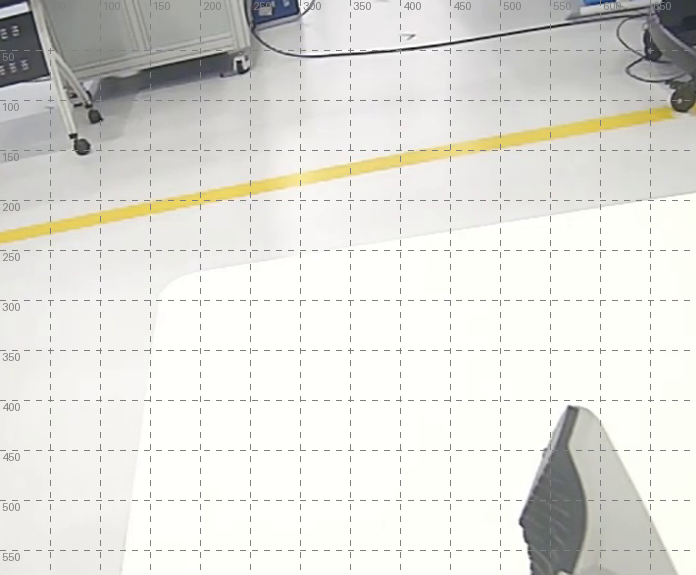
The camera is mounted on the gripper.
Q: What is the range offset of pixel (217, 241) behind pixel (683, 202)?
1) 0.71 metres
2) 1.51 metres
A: 2
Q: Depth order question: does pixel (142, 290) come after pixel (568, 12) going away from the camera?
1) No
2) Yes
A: 1
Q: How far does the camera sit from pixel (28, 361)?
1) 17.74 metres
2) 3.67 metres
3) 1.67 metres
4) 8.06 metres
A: 3
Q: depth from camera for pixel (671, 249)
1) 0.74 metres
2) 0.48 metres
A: 2
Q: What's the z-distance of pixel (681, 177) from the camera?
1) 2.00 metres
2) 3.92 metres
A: 1
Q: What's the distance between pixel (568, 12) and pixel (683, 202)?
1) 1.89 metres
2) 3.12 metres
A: 2
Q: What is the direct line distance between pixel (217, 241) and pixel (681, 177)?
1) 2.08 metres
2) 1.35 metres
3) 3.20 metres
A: 2
